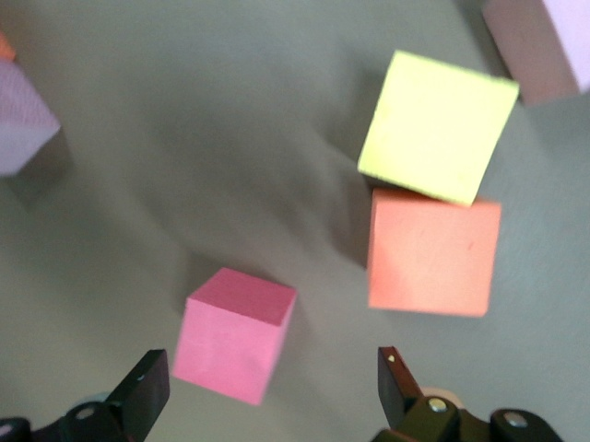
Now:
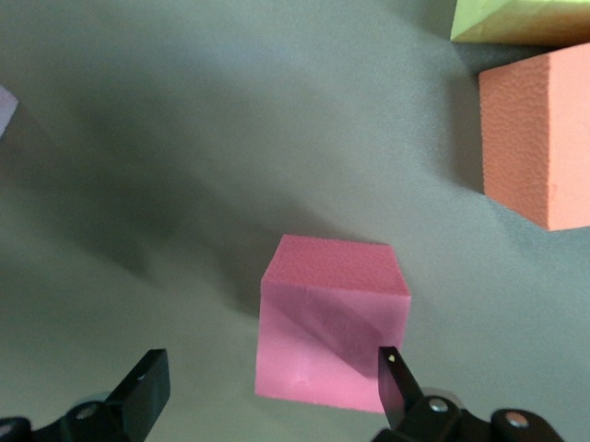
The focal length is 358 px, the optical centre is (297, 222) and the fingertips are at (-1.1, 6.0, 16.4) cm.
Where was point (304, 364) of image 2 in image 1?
[207, 359]
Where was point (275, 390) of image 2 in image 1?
[185, 374]
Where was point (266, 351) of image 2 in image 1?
[185, 346]
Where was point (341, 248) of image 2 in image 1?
[258, 285]
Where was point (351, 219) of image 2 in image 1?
[276, 267]
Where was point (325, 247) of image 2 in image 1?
[247, 282]
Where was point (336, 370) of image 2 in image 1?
[227, 367]
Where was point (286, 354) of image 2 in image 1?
[197, 351]
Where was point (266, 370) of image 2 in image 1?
[183, 360]
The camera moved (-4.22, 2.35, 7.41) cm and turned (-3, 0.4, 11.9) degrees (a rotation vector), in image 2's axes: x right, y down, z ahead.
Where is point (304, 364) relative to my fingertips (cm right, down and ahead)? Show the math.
Match in image 1: (207, 359)
Lens distortion: small
Without the rotation = (207, 359) rotated by (3, -0.4, -11.9) degrees = (234, 354)
Shift in x = 234 - 304 = -70 px
Pixels from centre = 234 - 297 = -63 px
Depth = (focal length * move right - pixels from centre * move ahead) / shift = (358 * (-4.22) - (-63) * 7.41) / (-70) = (-1510.76 - (-466.83)) / (-70) = -1043.93 / (-70) = 14.9 cm
Right of the camera = (x - centre x) * depth / focal length = (304 - 297) * 14.9 / 358 = 0.3 cm
Down from the camera = (y - centre y) * depth / focal length = (364 - 222) * 14.9 / 358 = 5.9 cm
From the fingertips = (right, down, depth) - fingertips = (0.3, 5.9, 14.9) - (-1.1, 6.0, 16.4) = (1.4, -0.1, -1.5) cm
Would the fingertips close on that exact spot? yes
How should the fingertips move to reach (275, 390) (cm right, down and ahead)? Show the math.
Match in image 1: (185, 374)
Lens distortion: small
Without the rotation = (185, 374) rotated by (3, -0.4, -11.9) degrees = (216, 372)
Shift in x = 216 - 275 = -59 px
Pixels from centre = 216 - 297 = -81 px
Depth = (focal length * move right - pixels from centre * move ahead) / shift = (358 * (-4.22) - (-81) * 7.41) / (-59) = (-1510.76 - (-600.21)) / (-59) = -910.55 / (-59) = 15.4 cm
Right of the camera = (x - centre x) * depth / focal length = (275 - 297) * 15.4 / 358 = -0.9 cm
Down from the camera = (y - centre y) * depth / focal length = (390 - 222) * 15.4 / 358 = 7.2 cm
From the fingertips = (right, down, depth) - fingertips = (-0.9, 7.2, 15.4) - (-1.1, 6.0, 16.4) = (0.2, 1.2, -1.0) cm
Would the fingertips close on that exact spot? maybe
